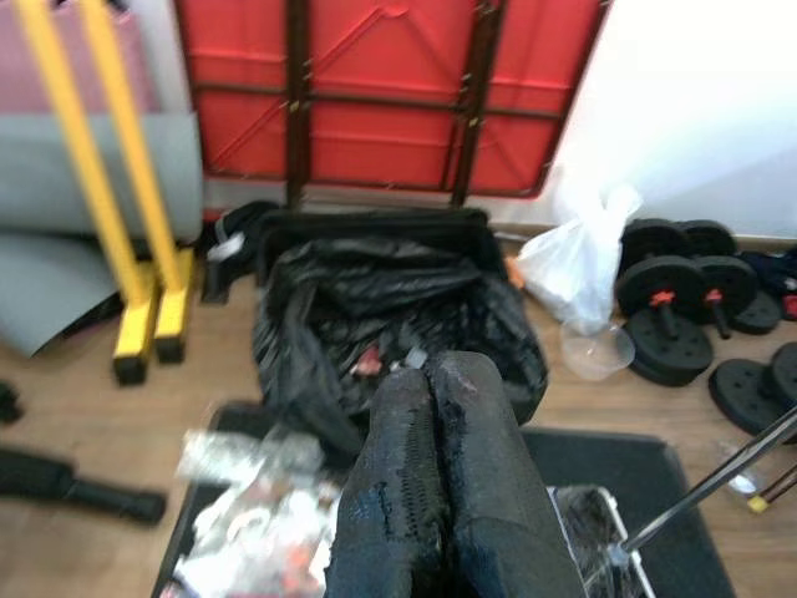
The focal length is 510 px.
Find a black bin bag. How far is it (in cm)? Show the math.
Position in the image: (386, 285)
Edge pixels: (253, 350), (519, 294)
Apparent size = √((519 - 253)² + (350 - 294)²) = 272 px
Actual size ≈ 47.4 cm
Depth = focal length × actual size / apparent size = 510 × 47.4 / 272 = 88.9 cm
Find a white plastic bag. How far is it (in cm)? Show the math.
Position in the image: (568, 264)
Edge pixels: (555, 317), (591, 187)
Apparent size = √((591 - 555)² + (317 - 187)²) = 135 px
Actual size ≈ 32.5 cm
Depth = focal length × actual size / apparent size = 510 × 32.5 / 135 = 122.8 cm
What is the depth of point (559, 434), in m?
1.018
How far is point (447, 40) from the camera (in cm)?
101.9
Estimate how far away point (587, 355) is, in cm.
118.3
